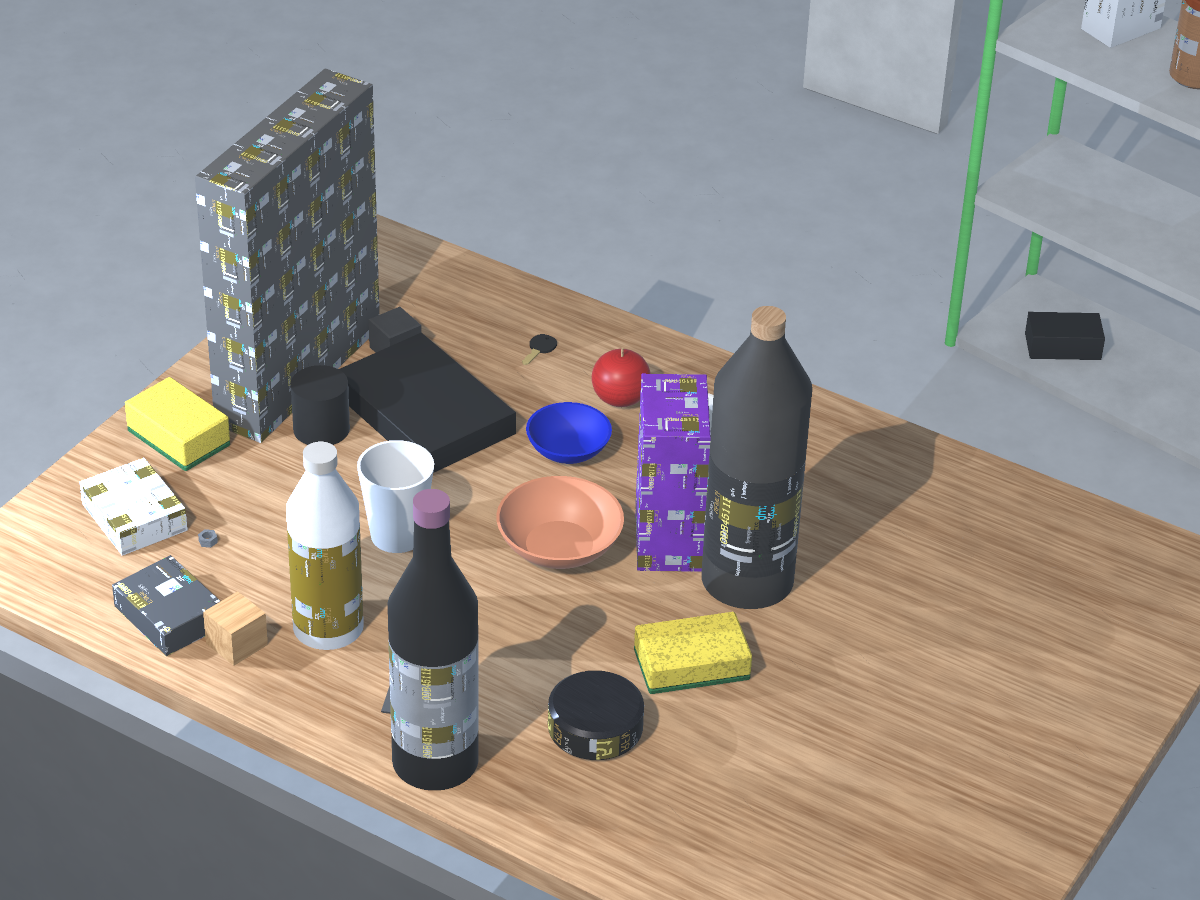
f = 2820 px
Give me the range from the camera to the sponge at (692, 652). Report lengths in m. Around 2.55 metres.
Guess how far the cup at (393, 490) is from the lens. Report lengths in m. Close to 2.62 metres.
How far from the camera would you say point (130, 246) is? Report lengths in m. Its depth is about 4.43 metres.
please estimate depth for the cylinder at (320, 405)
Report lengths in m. The depth is 2.77 metres.
